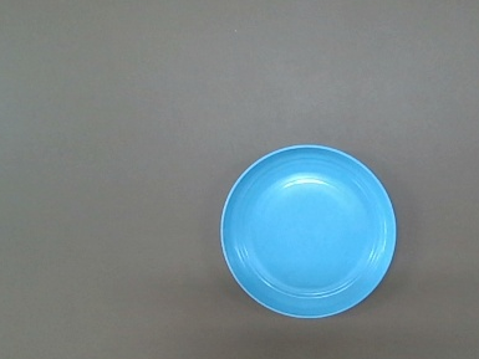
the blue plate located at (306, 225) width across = 19.7 cm
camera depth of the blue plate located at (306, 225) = 56.3 cm
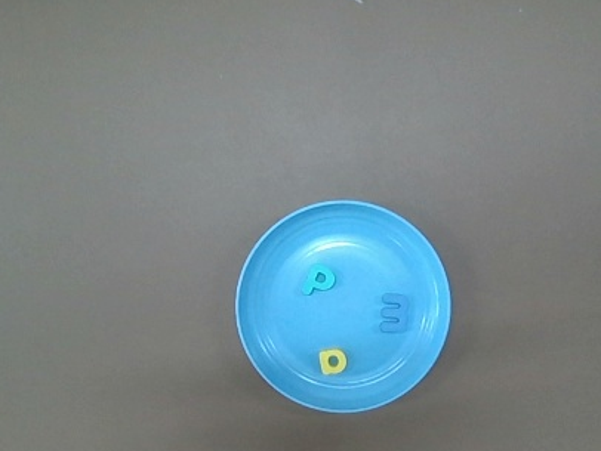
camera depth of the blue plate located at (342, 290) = 54.7 cm
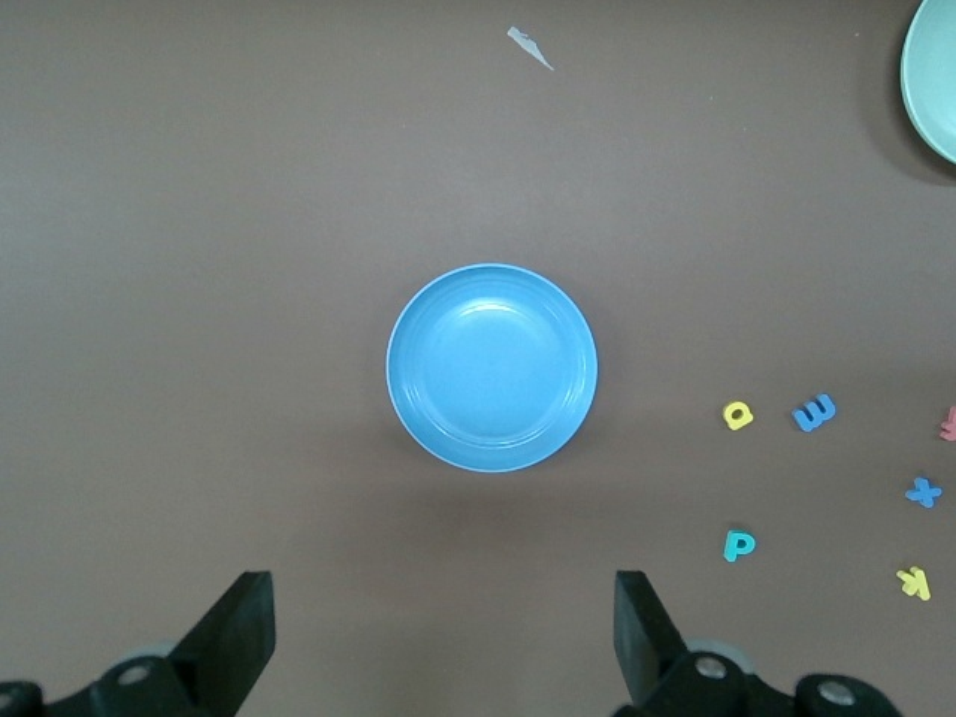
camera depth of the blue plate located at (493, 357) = 56.1 cm
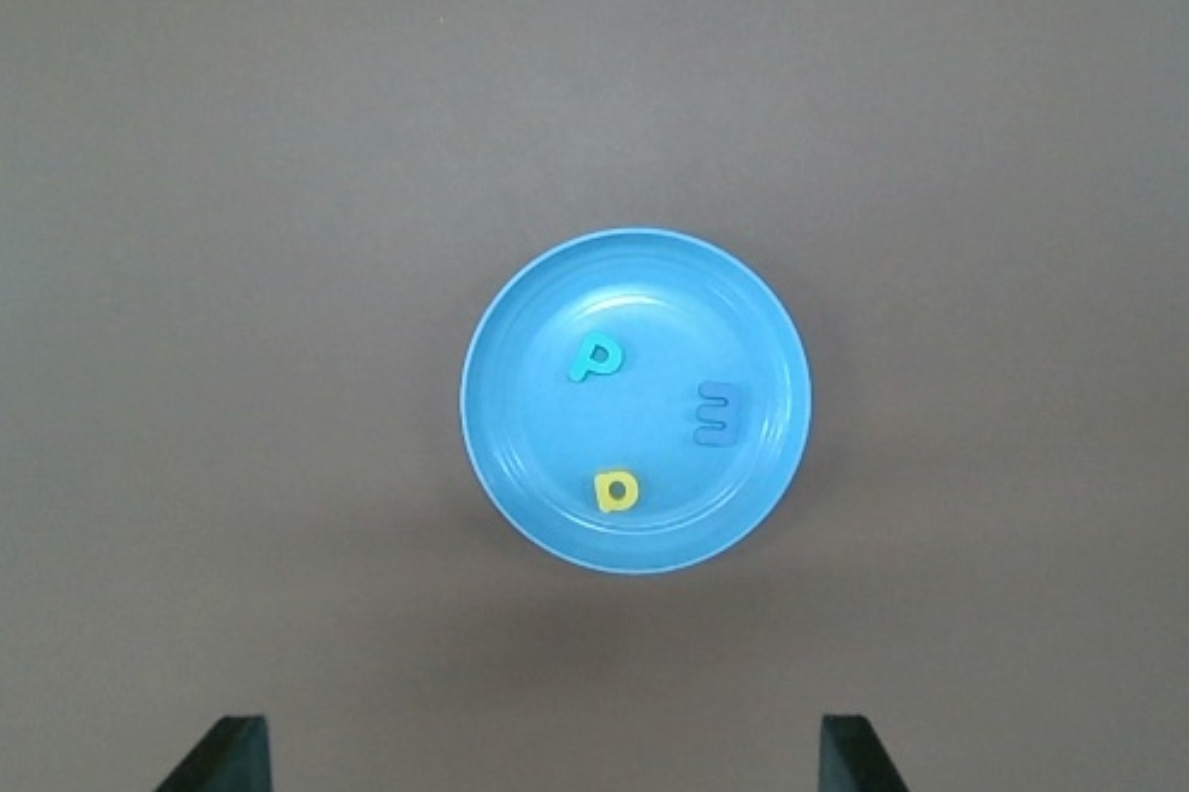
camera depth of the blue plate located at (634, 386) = 54.7 cm
